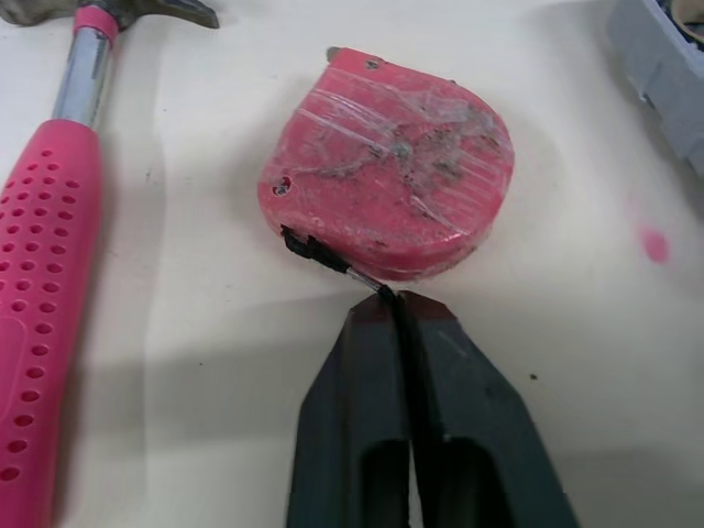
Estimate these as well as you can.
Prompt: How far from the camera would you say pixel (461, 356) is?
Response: Looks like 0.069 m.

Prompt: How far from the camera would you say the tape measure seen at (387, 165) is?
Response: Looks like 0.098 m.

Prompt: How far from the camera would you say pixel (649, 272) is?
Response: Looks like 0.102 m.

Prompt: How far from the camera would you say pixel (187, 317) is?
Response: Looks like 0.100 m.

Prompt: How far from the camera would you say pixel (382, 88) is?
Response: Looks like 0.109 m.

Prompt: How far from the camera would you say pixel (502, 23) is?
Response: Looks like 0.141 m.

